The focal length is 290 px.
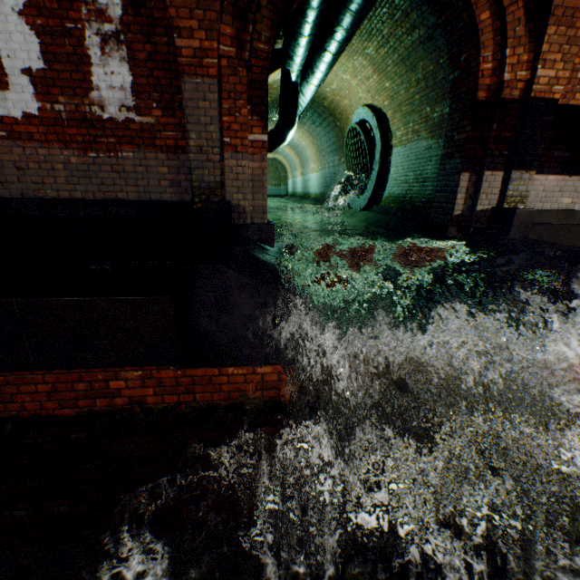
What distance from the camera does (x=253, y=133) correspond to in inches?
168

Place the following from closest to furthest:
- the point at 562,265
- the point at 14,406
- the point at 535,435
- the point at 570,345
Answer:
the point at 14,406, the point at 570,345, the point at 562,265, the point at 535,435

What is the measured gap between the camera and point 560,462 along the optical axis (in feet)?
12.9

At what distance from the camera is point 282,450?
3297 mm

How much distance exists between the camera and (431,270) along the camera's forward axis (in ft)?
14.3

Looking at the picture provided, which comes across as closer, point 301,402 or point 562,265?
point 301,402

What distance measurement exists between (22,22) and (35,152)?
1474 millimetres

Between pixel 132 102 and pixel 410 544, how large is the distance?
24.9 feet

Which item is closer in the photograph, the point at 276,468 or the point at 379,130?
the point at 276,468

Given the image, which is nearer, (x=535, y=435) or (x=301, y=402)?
(x=301, y=402)

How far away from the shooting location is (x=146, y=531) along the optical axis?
3463 mm

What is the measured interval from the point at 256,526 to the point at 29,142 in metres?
5.88

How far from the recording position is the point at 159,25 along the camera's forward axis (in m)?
3.71

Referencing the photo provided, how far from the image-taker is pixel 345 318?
274 centimetres

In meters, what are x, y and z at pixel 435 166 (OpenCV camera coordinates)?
(3.31, -2.81, 6.59)

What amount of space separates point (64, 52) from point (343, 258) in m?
4.72

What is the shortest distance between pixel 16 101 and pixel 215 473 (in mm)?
5331

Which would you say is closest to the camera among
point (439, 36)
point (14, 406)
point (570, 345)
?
point (14, 406)

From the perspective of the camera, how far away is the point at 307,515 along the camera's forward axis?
3691 mm

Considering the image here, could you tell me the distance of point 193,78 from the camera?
12.3ft

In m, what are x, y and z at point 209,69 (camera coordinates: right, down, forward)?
(-1.03, -2.84, 3.74)

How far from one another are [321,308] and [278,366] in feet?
2.52

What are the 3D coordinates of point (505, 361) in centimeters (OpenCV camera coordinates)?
(241, 80, 324)
